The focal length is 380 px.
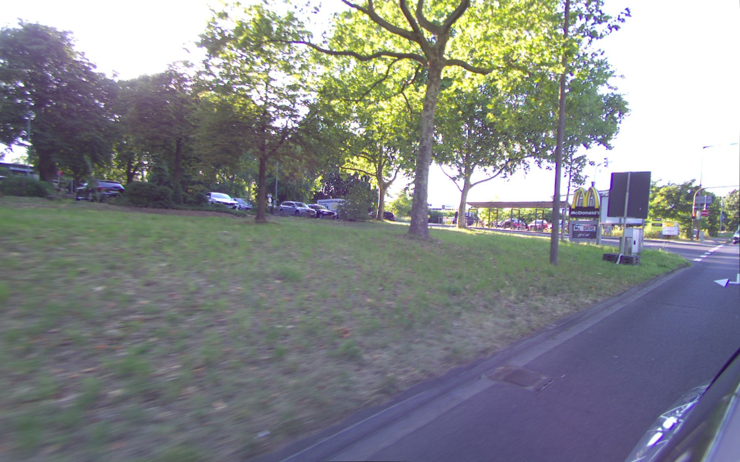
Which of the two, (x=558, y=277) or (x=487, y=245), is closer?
(x=558, y=277)

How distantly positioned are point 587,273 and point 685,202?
141ft

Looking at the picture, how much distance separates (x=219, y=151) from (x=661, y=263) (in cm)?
1788

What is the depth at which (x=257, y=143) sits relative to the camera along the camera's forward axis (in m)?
17.7

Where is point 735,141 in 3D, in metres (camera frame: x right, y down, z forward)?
(38.55, -8.54, 39.77)

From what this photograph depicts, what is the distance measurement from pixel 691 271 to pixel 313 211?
26.8 meters

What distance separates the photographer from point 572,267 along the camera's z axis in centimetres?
1114

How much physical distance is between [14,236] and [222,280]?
2912mm

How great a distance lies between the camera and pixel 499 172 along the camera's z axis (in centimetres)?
3979

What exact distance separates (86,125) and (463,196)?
33.4 metres

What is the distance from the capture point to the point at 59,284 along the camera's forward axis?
429 centimetres

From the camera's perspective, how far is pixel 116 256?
211 inches

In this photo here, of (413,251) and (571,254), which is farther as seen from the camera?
(571,254)

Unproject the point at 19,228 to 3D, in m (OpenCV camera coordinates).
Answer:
(-5.09, 0.02, 5.63)

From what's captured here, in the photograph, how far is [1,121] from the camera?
31.1 metres

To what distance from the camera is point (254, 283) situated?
5386mm

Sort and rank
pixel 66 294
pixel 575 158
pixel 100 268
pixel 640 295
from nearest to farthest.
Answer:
pixel 66 294, pixel 100 268, pixel 640 295, pixel 575 158

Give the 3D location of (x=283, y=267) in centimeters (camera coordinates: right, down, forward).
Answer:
(-127, 62, 598)

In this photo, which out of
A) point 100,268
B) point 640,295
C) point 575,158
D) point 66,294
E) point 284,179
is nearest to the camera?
point 66,294

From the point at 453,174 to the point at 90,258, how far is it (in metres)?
30.5

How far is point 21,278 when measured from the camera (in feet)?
13.9

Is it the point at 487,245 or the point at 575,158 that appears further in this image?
the point at 575,158

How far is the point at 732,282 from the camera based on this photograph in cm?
1074
